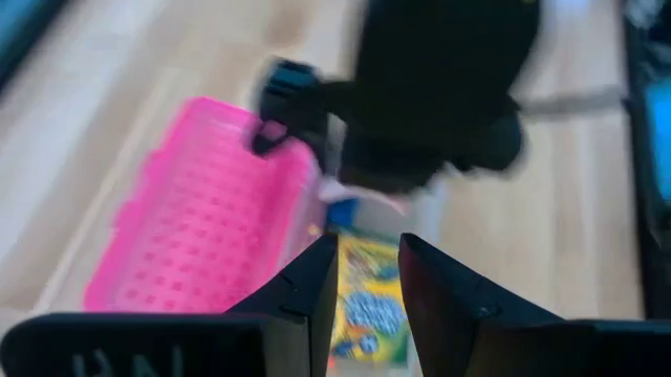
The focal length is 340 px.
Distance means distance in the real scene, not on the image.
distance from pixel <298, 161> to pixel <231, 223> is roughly 95 millimetres
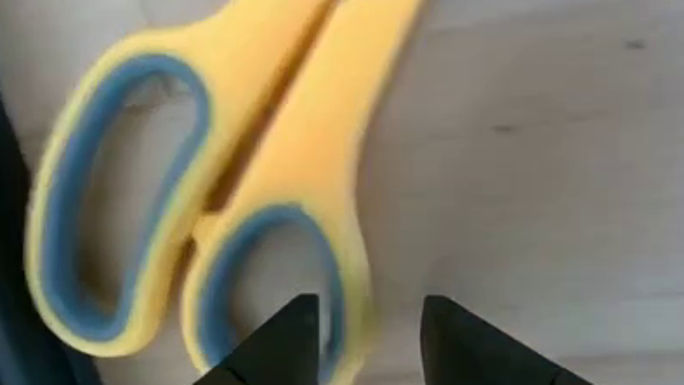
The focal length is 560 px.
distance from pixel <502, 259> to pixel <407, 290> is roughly 19 millimetres
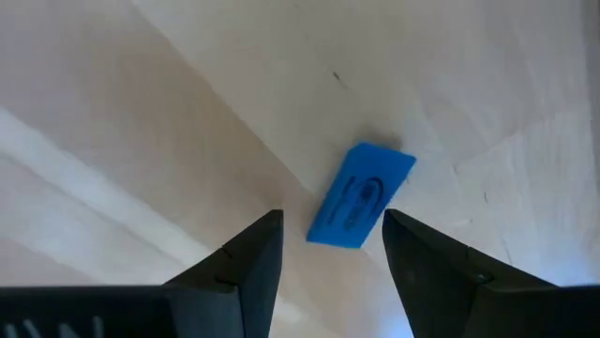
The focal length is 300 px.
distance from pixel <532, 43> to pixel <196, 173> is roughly 107 millimetres
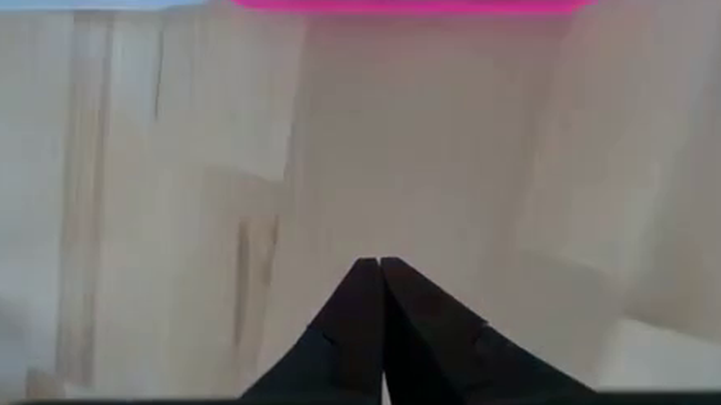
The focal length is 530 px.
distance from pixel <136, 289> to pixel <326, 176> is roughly 119 millimetres
